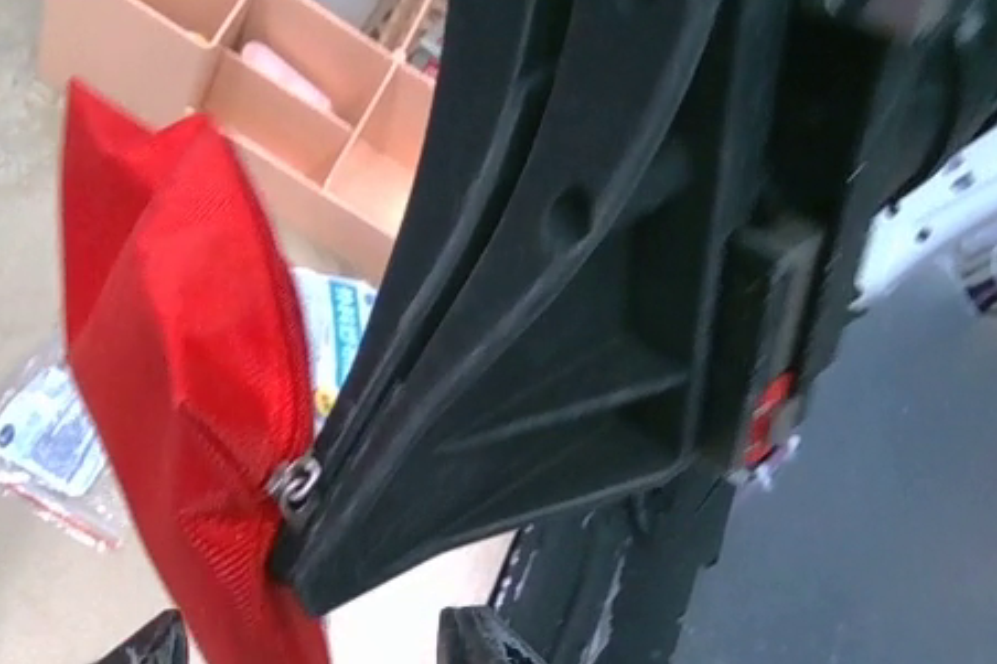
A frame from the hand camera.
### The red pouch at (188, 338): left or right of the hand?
left

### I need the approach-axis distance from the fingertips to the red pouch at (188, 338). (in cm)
4 centimeters

